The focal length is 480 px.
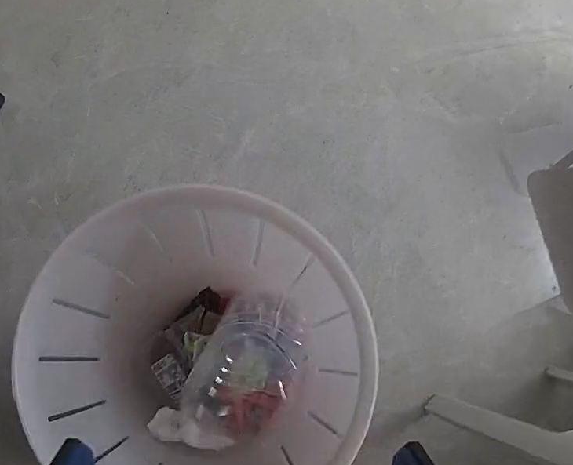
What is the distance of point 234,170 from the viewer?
35.47 inches

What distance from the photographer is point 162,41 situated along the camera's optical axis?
97.1cm

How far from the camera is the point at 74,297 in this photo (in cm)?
35.5

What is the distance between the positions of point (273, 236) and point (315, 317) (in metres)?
0.090

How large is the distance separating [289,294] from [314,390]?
90 mm

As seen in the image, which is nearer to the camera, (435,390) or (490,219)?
(435,390)

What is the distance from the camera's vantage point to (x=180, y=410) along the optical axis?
0.457m

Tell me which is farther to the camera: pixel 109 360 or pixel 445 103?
pixel 445 103

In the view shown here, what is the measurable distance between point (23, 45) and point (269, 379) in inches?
38.36

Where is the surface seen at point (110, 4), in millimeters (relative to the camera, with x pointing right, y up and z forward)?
(-387, 554, 996)

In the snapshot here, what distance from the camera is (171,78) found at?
0.947 m

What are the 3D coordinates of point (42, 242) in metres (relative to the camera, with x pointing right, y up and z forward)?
(-0.461, -0.004, 0.845)

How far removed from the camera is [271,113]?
93.7 cm

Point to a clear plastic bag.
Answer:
(243, 355)

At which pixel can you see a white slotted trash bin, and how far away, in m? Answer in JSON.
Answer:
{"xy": [63, 324], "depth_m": 0.349}

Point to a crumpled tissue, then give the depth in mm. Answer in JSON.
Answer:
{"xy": [184, 430], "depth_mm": 443}

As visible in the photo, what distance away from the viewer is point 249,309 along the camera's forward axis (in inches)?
18.91

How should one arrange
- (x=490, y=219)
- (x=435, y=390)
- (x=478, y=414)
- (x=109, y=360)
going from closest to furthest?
(x=109, y=360), (x=478, y=414), (x=435, y=390), (x=490, y=219)

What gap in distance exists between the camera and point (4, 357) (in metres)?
0.784

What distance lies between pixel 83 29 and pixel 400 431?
107.4cm
